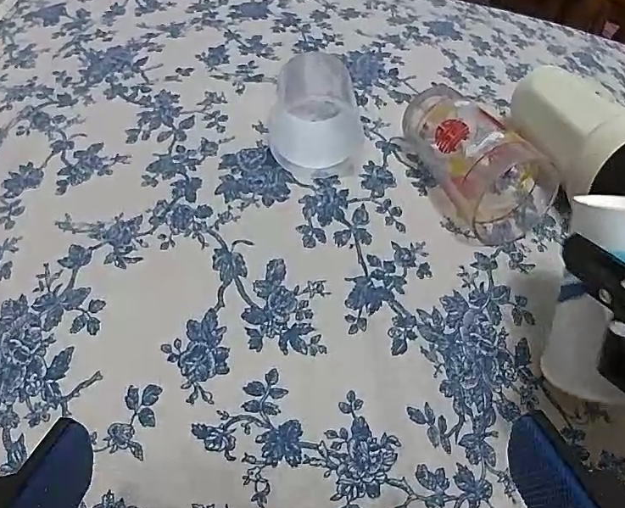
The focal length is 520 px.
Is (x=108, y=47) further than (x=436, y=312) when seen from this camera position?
Yes

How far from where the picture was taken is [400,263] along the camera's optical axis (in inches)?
11.45

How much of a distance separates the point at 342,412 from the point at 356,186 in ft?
0.53

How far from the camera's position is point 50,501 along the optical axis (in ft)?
0.28

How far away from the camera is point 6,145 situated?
1.061 ft

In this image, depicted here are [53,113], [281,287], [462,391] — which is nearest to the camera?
[462,391]

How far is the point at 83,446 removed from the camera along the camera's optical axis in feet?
0.34

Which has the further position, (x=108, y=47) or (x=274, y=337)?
(x=108, y=47)

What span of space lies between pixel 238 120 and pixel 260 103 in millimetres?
32

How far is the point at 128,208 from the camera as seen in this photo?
11.60 inches

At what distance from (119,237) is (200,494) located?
0.497 feet

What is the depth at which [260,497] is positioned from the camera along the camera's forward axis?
189mm

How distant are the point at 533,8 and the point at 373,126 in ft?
2.69

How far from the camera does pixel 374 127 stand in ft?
1.28

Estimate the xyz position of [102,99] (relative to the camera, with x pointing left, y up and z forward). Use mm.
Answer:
(165, 123, 376)

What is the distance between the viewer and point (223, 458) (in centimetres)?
19.9

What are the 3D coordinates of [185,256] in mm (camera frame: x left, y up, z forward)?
(68, -1, 274)

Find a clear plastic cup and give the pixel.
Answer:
(312, 113)
